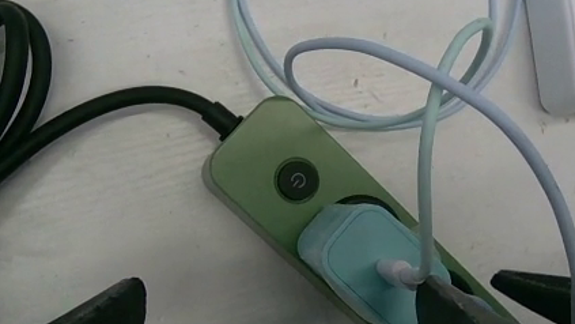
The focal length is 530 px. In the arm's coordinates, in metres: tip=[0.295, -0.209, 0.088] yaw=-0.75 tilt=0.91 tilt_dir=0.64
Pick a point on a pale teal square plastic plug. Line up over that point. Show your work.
Pale teal square plastic plug: at (363, 266)
Going straight down, the gripper lands at: (248, 262)
Offset right in the image ≈ 0.026 m
Offset up in the image ≈ 0.004 m
Image right, in the arm's axes = (cos(yaw), sin(yaw)) = (cos(-0.75), sin(-0.75)) = (0.732, -0.682)
Image up, in the arm's axes = (-sin(yaw), cos(yaw)) = (0.682, 0.732)
Move = offset right × image right + offset up × image up = 0.026 × (0.732, -0.682) + 0.004 × (0.682, 0.732) = (0.022, -0.015) m
Target = tip + move = (0.295, -0.209) + (0.022, -0.015) = (0.317, -0.224) m
Length of the move = √(0.022² + (-0.015)²) = 0.027 m
Lined up before the move (within 0.02 m)? 0.027 ≥ 0.02, so no
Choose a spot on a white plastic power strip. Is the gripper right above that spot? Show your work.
White plastic power strip: at (560, 2)
Going straight down, the gripper lands at: (248, 262)
Offset right in the image ≈ 0.138 m
Offset up in the image ≈ 0.116 m
Image right, in the arm's axes = (cos(yaw), sin(yaw)) = (cos(-0.75), sin(-0.75)) = (0.732, -0.682)
Image up, in the arm's axes = (-sin(yaw), cos(yaw)) = (0.682, 0.732)
Move = offset right × image right + offset up × image up = 0.138 × (0.732, -0.682) + 0.116 × (0.682, 0.732) = (0.180, -0.009) m
Target = tip + move = (0.295, -0.209) + (0.180, -0.009) = (0.475, -0.218) m
Length of the move = √(0.180² + (-0.009)²) = 0.180 m
Lined up (within 0.02 m)? 0.180 ≥ 0.02, so no
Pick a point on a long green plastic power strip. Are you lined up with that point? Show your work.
Long green plastic power strip: at (249, 157)
Going straight down, the gripper lands at: (248, 262)
Offset right in the image ≈ -0.004 m
Offset up in the image ≈ 0.040 m
Image right, in the arm's axes = (cos(yaw), sin(yaw)) = (cos(-0.75), sin(-0.75)) = (0.732, -0.682)
Image up, in the arm's axes = (-sin(yaw), cos(yaw)) = (0.682, 0.732)
Move = offset right × image right + offset up × image up = -0.004 × (0.732, -0.682) + 0.040 × (0.682, 0.732) = (0.024, 0.032) m
Target = tip + move = (0.295, -0.209) + (0.024, 0.032) = (0.319, -0.177) m
Length of the move = √(0.024² + 0.032²) = 0.040 m
Lined up (within 0.02 m)? 0.040 ≥ 0.02, so no
